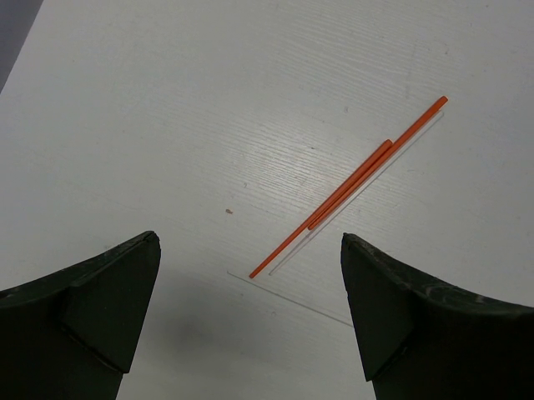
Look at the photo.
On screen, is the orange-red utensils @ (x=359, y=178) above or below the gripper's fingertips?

The orange-red utensils @ (x=359, y=178) appears above the gripper's fingertips in the picture.

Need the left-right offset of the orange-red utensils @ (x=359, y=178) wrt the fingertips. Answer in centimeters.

10.0 cm to the right or so.

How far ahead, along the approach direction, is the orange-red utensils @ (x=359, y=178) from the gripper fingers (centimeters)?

Looks like 13.8 cm.

